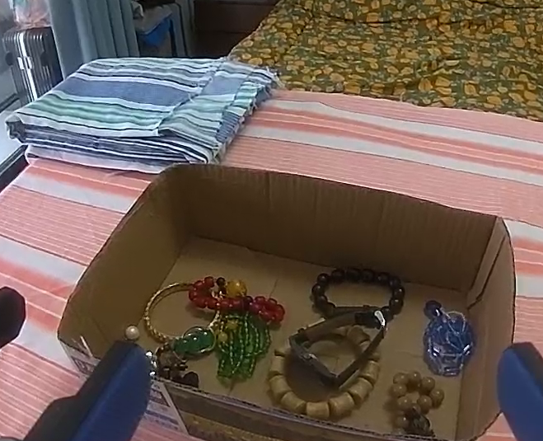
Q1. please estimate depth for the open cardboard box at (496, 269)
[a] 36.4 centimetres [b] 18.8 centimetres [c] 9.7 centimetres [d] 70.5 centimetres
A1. [a] 36.4 centimetres

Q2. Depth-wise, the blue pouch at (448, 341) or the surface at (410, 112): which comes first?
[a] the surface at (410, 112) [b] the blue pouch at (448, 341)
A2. [b] the blue pouch at (448, 341)

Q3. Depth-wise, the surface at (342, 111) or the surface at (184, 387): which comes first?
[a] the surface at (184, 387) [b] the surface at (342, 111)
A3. [a] the surface at (184, 387)

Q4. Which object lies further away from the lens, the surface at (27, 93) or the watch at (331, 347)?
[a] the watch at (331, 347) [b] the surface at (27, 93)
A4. [b] the surface at (27, 93)

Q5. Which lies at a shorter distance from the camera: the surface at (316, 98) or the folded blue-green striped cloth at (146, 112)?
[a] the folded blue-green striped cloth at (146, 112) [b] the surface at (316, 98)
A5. [a] the folded blue-green striped cloth at (146, 112)

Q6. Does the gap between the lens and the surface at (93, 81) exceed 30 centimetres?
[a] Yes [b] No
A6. [a] Yes

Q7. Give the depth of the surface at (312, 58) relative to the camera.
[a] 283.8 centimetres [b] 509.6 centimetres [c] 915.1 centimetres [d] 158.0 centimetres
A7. [d] 158.0 centimetres

